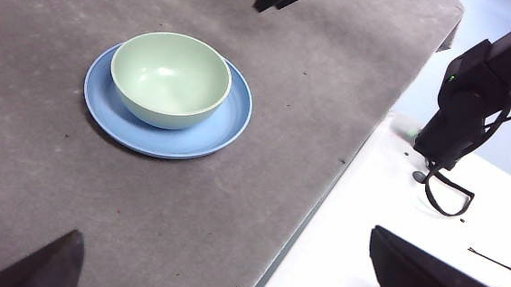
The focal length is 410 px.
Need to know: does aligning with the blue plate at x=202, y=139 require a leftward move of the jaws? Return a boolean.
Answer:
true
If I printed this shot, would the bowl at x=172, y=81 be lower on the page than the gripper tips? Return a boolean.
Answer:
false
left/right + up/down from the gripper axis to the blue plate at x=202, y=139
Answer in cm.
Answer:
left 3.2 cm, down 9.6 cm
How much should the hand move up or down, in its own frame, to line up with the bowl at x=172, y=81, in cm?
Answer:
down 4.2 cm
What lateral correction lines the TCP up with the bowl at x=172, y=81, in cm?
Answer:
left 7.4 cm
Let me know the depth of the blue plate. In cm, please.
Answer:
~48.0 cm
